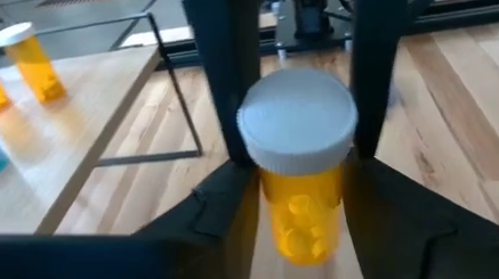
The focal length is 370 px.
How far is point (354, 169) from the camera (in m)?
0.092
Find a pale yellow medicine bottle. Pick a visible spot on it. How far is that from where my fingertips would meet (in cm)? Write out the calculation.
Where the fingertips would meet: at (307, 164), depth ≈ 11.0 cm
Pale yellow medicine bottle: at (15, 39), depth ≈ 28.0 cm
Ahead = object depth − fingertip depth = 28.0 − 11.0 = 17.0 cm
Right of the fingertips ≈ -20.7 cm
Down from the fingertips ≈ -6.5 cm
Total distance = √(ahead² + right² + down²) = √(17.0² + (-20.7)² + (-6.5)²) = 27.6 cm
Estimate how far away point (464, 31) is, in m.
0.563
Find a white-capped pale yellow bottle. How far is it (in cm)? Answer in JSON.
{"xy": [297, 114], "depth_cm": 8.1}
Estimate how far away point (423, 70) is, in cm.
50.1
